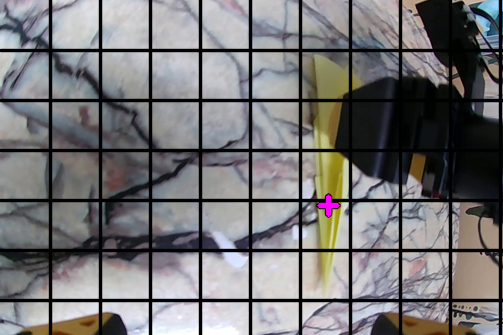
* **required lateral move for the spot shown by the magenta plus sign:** right
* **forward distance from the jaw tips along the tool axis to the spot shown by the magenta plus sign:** 12.9 centimetres
